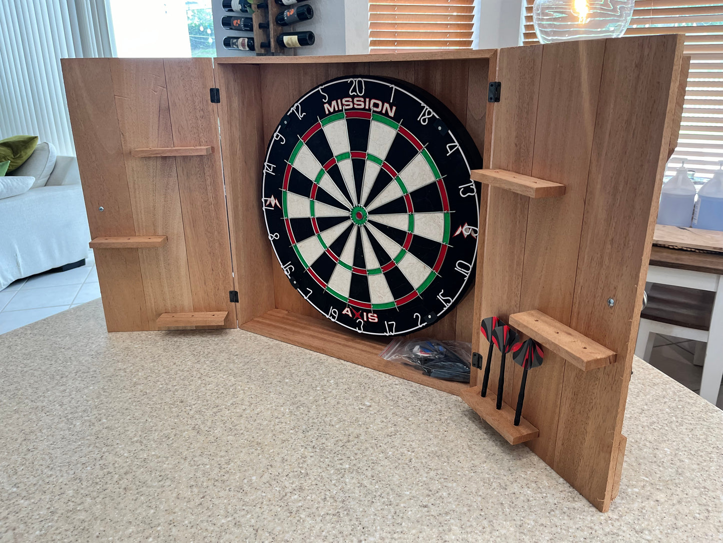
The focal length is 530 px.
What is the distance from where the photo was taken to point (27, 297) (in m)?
3.77

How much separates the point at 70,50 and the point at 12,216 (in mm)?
2543

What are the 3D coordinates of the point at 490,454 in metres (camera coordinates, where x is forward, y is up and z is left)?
(1.28, -0.44, -0.31)

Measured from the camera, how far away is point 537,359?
1.19 meters

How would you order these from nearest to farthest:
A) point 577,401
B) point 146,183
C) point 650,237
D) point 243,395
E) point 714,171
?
point 650,237
point 577,401
point 243,395
point 146,183
point 714,171

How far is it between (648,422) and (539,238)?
0.62 meters

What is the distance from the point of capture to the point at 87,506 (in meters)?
1.13

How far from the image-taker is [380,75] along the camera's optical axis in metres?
1.62

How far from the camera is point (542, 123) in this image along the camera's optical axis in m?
1.14

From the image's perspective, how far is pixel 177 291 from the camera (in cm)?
199

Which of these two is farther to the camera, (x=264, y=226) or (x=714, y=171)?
(x=714, y=171)

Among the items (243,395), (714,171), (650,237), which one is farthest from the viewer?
(714,171)

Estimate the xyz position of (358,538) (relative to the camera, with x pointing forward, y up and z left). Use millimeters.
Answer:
(1030, -523, 6)

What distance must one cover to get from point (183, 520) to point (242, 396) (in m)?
0.48

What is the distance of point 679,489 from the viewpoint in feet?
3.76

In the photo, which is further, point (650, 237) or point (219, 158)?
point (219, 158)

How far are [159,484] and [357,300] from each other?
0.85 metres

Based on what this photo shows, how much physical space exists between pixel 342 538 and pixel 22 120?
6.39m

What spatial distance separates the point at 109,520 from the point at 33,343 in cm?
109

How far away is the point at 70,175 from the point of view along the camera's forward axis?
4.69m

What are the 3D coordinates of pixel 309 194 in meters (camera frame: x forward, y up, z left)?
(1.83, 0.27, 0.18)

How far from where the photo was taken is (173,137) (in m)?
1.82

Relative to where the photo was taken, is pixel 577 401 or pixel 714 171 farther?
pixel 714 171
